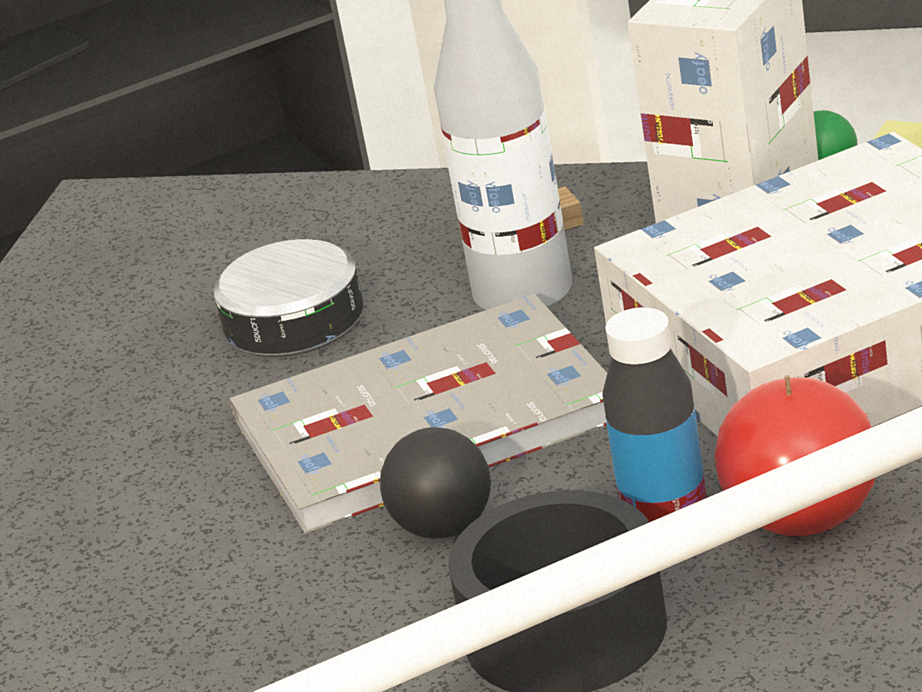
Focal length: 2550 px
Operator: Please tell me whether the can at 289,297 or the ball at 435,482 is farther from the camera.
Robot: The can.
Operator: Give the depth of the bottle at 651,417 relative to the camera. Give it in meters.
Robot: 1.22 metres.
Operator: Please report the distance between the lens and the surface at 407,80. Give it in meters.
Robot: 3.32 metres.
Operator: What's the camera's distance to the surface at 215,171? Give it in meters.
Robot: 2.70 metres.
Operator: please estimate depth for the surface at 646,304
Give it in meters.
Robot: 1.37 metres.
